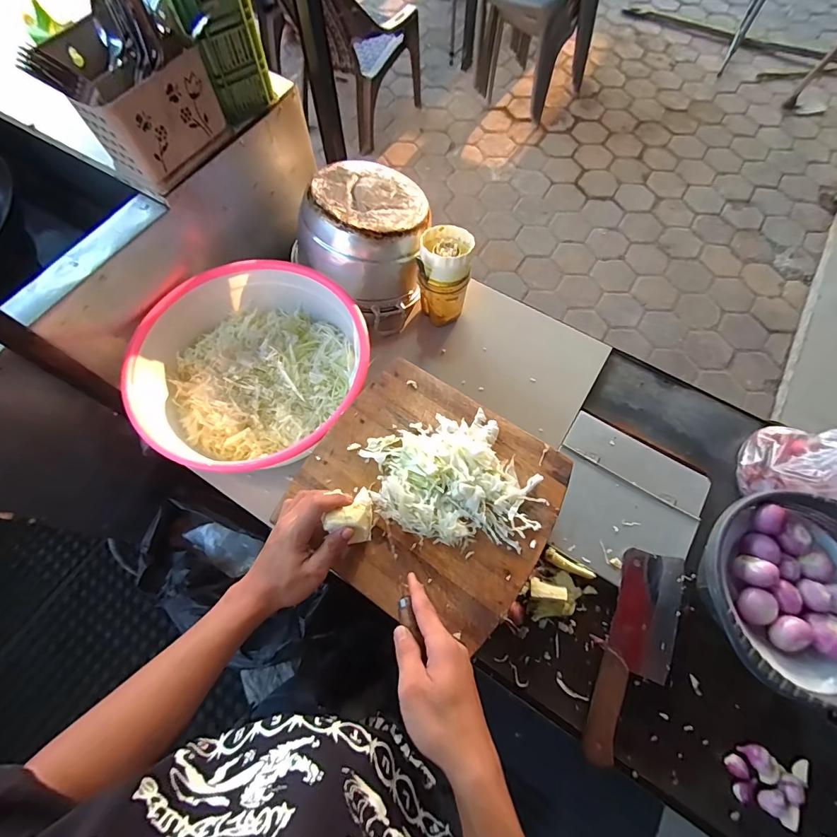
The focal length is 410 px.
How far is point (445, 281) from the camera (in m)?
0.67
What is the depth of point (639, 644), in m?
0.55
